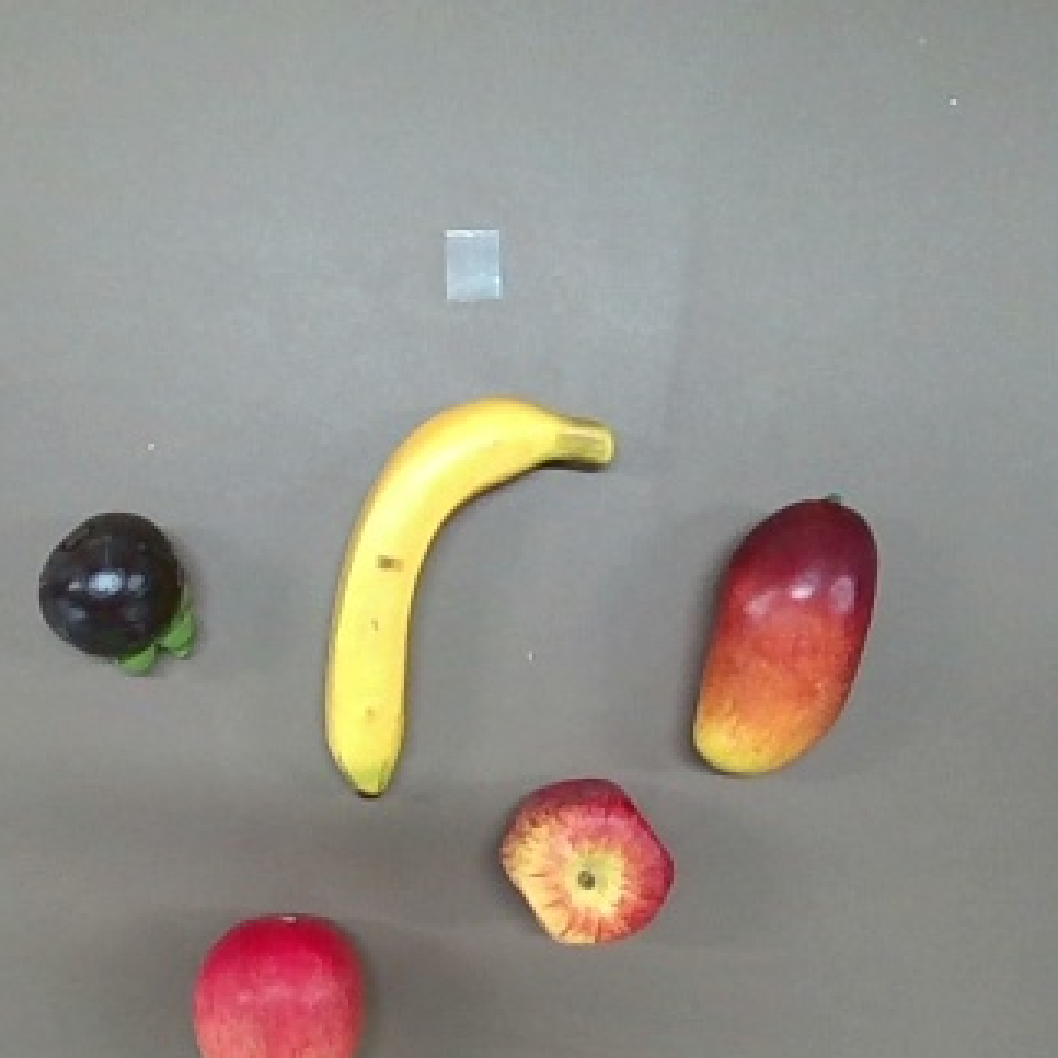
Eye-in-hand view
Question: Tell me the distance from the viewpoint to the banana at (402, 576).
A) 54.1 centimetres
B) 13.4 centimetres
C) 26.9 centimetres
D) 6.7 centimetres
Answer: A

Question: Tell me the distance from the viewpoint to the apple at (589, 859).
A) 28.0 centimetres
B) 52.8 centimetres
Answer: B

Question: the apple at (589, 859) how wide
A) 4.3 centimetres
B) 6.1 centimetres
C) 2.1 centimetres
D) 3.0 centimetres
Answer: B

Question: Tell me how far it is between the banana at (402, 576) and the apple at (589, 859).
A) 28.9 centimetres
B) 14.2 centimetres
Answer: B

